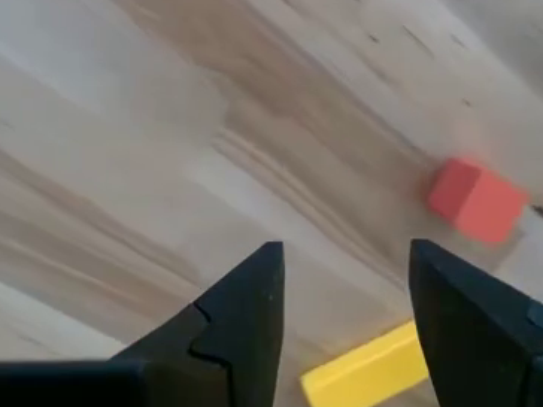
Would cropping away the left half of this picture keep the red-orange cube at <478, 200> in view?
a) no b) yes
b)
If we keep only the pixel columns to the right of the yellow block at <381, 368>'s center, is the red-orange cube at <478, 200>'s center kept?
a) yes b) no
a)
